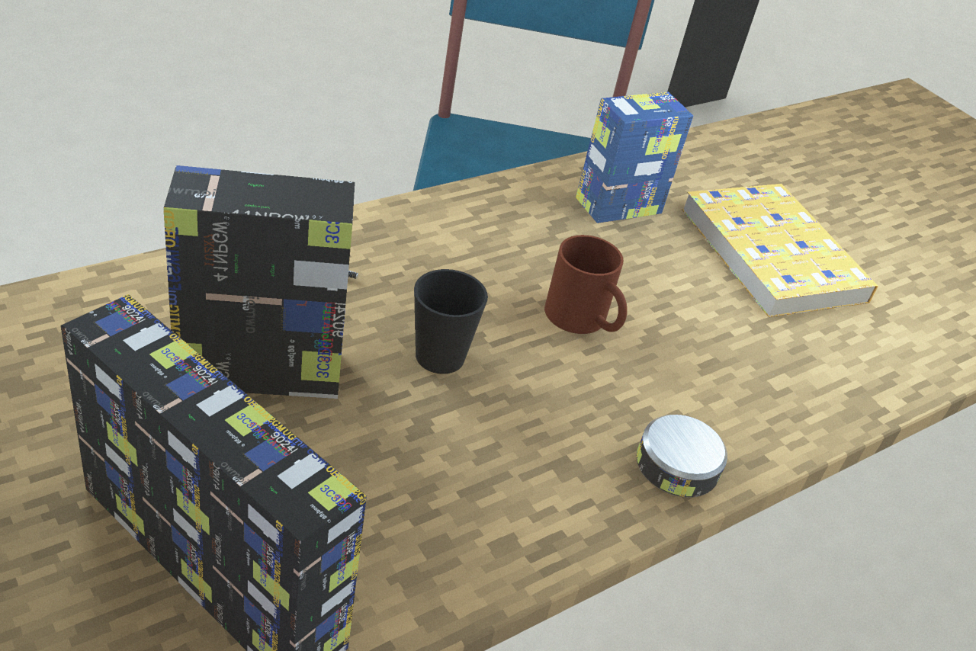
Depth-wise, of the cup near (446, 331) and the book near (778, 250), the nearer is the cup.
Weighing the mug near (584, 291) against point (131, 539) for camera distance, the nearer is point (131, 539).
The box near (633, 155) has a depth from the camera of 128.3 cm.
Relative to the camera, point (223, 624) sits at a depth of 82.2 cm.
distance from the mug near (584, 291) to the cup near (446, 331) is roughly 18.0 cm
